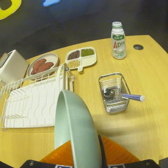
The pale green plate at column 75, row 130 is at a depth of 0.09 m.
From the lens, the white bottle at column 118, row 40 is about 0.39 m away.
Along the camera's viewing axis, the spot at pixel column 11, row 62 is 0.49 m out.
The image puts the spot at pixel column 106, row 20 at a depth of 0.60 m.
